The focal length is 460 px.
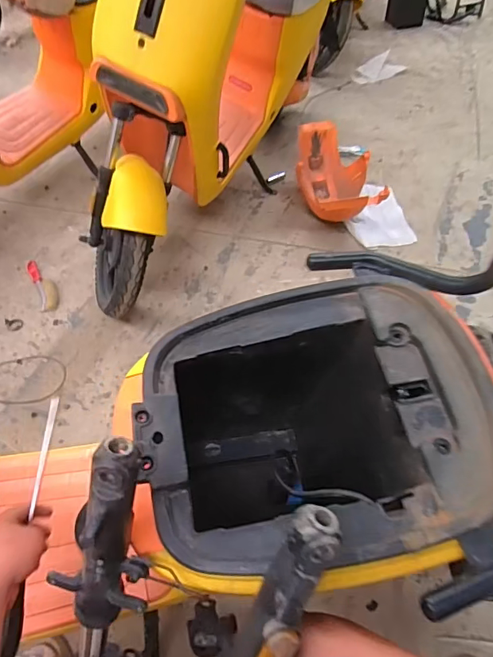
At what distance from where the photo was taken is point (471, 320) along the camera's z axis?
1.31 meters

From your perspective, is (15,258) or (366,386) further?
(15,258)

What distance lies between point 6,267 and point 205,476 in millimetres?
1178

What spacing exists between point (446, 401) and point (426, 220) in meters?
1.40

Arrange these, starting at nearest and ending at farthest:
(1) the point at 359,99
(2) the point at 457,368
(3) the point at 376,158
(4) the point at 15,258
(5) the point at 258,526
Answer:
(5) the point at 258,526 → (2) the point at 457,368 → (4) the point at 15,258 → (3) the point at 376,158 → (1) the point at 359,99

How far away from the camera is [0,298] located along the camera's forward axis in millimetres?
1391

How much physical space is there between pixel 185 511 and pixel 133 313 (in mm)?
998

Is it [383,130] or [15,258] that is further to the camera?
[383,130]

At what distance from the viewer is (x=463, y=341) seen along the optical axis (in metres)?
0.42

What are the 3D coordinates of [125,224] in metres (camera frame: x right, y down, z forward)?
(-0.289, -0.248, 1.083)

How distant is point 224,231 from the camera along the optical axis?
1.61 metres

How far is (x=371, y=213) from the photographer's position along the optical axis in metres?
1.64

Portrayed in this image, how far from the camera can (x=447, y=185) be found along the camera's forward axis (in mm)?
1781

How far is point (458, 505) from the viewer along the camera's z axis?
35.4 cm

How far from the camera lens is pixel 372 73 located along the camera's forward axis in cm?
252.8

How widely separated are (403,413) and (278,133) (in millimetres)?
1938

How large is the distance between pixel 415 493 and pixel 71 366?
3.406ft

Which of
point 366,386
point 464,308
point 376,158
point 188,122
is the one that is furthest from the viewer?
point 376,158

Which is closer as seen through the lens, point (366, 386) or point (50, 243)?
point (366, 386)

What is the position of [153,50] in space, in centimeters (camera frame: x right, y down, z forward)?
(-19.3, -57.5, 94.8)

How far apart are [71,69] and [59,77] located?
0.06 meters

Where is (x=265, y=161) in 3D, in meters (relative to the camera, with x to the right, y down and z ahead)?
(0.076, -0.683, 1.886)

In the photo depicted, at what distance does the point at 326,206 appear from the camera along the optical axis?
4.636 feet
